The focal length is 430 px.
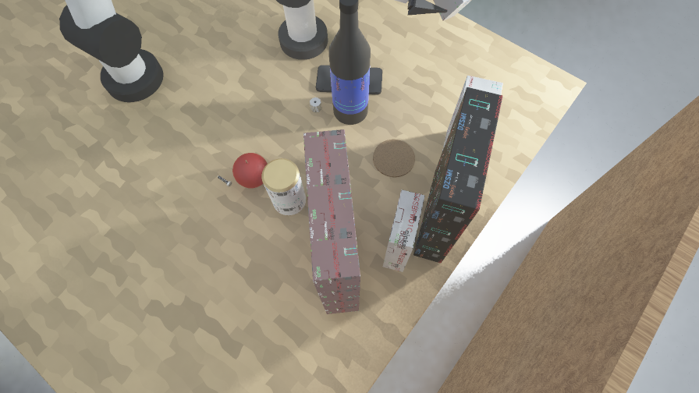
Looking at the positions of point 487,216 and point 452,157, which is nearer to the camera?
point 452,157

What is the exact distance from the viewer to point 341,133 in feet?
1.983

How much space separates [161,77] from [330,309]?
654 millimetres

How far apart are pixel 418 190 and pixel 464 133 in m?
0.280

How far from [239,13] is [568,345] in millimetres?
992

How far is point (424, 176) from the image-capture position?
0.887 m

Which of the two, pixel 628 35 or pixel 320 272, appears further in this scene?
pixel 628 35

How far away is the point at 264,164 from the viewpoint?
2.772ft

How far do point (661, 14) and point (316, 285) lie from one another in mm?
2099

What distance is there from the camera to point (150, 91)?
0.961 meters

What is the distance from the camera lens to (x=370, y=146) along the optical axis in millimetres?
916

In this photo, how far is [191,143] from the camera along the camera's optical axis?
925mm

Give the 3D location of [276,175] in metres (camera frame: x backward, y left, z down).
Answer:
(-0.756, 0.127, -0.037)

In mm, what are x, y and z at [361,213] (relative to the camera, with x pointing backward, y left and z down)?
(-857, -24, 33)

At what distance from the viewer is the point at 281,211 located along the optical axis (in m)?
0.840

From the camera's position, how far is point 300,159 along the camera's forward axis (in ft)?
2.973

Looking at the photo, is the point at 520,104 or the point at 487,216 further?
the point at 520,104

